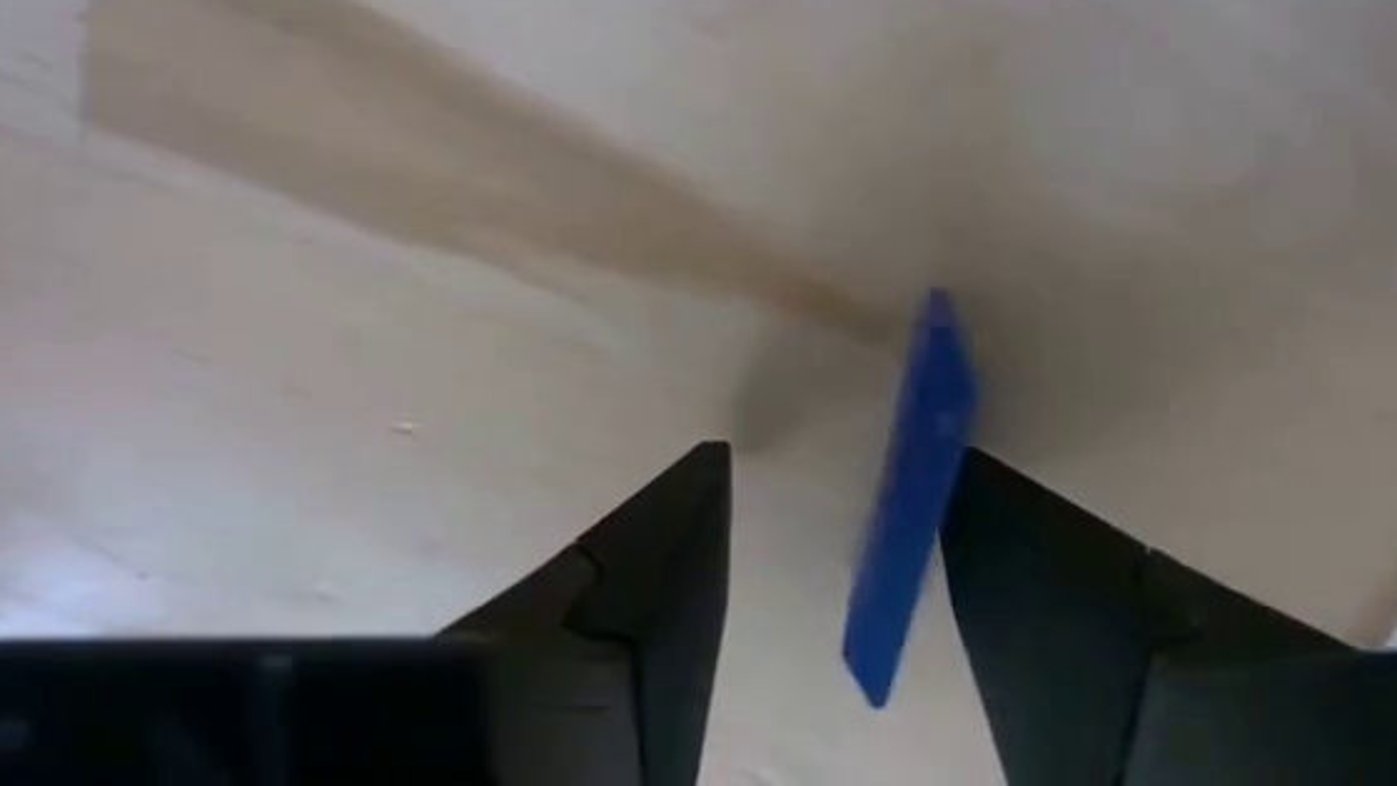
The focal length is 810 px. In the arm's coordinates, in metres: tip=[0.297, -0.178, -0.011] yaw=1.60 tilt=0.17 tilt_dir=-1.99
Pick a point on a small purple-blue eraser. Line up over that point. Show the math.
Small purple-blue eraser: pixel (934, 412)
Spot straight below the gripper: (851, 484)
Error right in the picture ~ 0.010 m
Error up in the picture ~ 0.014 m
Picture right, in the arm's axes = (cos(yaw), sin(yaw)) = (cos(1.60), sin(1.60)) = (-0.029, 1.000)
Picture up, in the arm's axes = (-sin(yaw), cos(yaw)) = (-1.000, -0.029)
Move = error right * picture right + error up * picture up = 0.010 * (-0.029, 1.000) + 0.014 * (-1.000, -0.029) = (-0.014, 0.010) m
Target = tip + move = (0.297, -0.178) + (-0.014, 0.010) = (0.283, -0.168) m
Distance to move = sqrt((-0.014)**2 + 0.010**2) = 0.017 m
Lined up before moving (within 0.02 m)? 0.017 < 0.02, so yes
